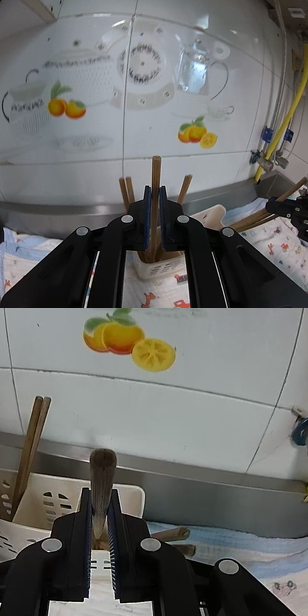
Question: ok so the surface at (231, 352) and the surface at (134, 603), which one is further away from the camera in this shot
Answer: the surface at (134, 603)

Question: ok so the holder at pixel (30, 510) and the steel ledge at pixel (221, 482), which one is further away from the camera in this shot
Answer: the steel ledge

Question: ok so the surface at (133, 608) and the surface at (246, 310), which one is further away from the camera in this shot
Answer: the surface at (133, 608)

